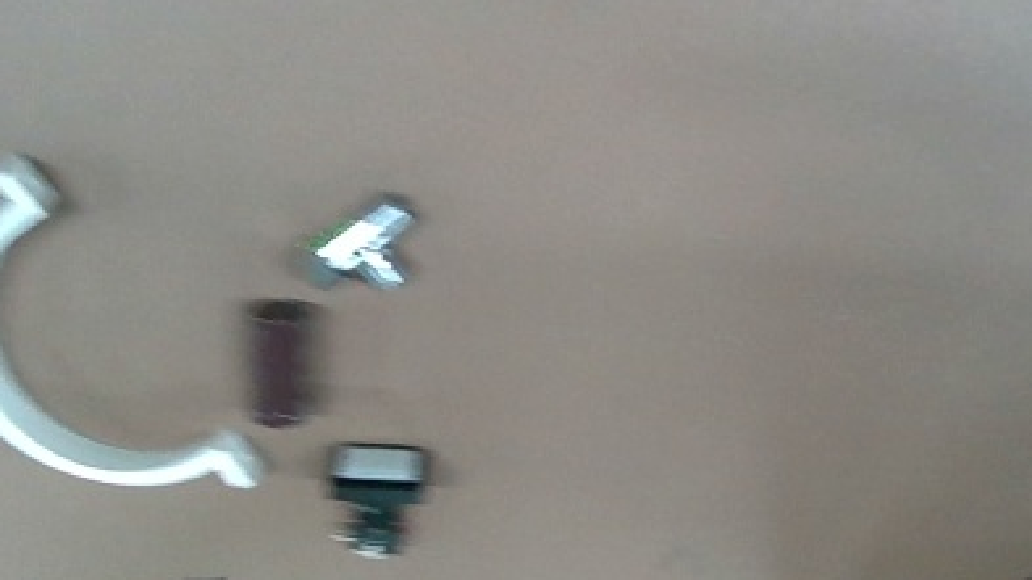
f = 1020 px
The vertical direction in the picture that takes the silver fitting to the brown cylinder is down.
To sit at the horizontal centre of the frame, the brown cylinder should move right.
